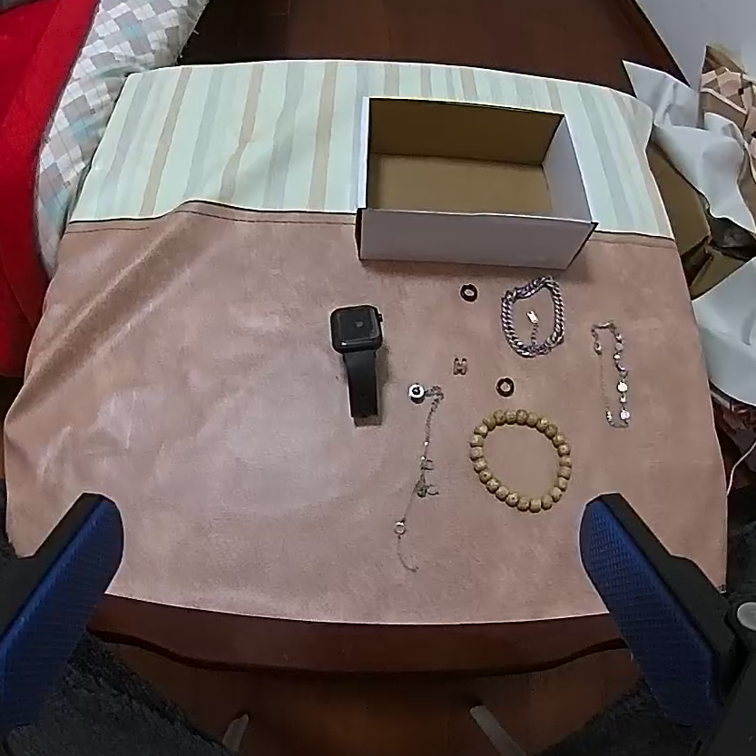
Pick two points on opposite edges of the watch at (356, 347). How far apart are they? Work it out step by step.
True size ≈ 7.8 cm
Edge pixels: (355, 306), (360, 418)
Size in pixels = √((360 - 355)² + (418 - 306)²) = 112 px
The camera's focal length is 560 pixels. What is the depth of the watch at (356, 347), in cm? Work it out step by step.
Depth = focal length · true size / size in pixels = 560 · 7.8 / 112 = 39.0 cm
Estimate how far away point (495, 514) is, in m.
0.370
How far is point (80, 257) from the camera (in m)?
0.454
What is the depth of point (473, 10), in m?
1.303
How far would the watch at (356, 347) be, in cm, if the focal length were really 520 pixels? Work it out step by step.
Depth = focal length · true size / size in pixels = 520 · 7.8 / 112 = 36.2 cm
